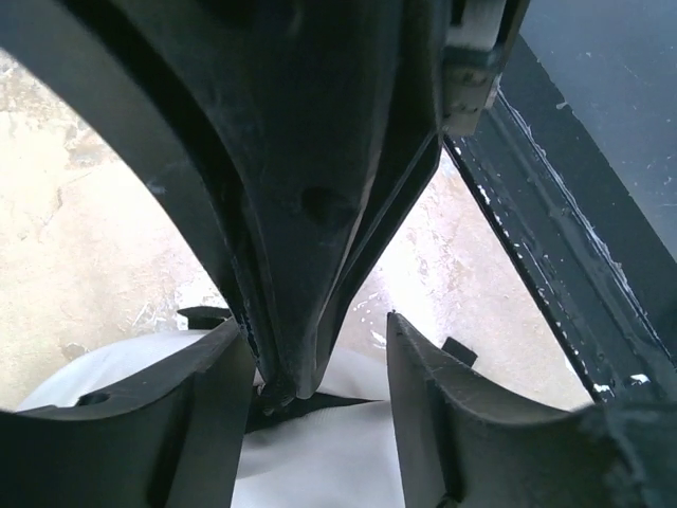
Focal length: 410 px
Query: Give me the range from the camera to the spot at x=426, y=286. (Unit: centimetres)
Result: 32.0 cm.
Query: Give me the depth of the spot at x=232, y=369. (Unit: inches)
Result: 4.2 in.
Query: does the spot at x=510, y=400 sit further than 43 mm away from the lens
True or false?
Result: True.
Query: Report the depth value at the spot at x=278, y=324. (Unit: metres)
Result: 0.091 m.
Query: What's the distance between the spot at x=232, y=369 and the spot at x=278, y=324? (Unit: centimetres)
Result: 2.5 cm.
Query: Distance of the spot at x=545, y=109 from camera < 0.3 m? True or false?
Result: False.
